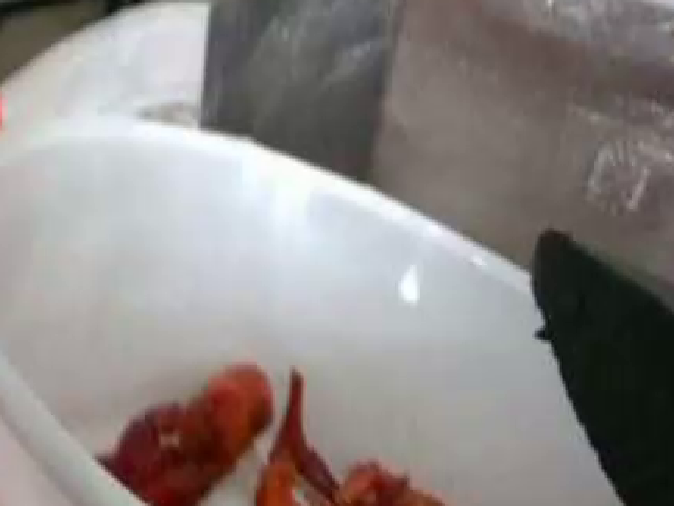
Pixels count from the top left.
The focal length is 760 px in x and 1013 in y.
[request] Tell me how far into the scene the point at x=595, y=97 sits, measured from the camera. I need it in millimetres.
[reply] 329
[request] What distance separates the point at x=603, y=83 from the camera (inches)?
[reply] 12.8
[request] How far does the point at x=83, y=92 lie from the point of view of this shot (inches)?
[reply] 9.2
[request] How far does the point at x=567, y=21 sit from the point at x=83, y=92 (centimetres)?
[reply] 19.1
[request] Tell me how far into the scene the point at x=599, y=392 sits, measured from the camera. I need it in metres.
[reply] 0.119
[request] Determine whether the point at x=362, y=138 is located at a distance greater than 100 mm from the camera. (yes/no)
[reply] Yes.
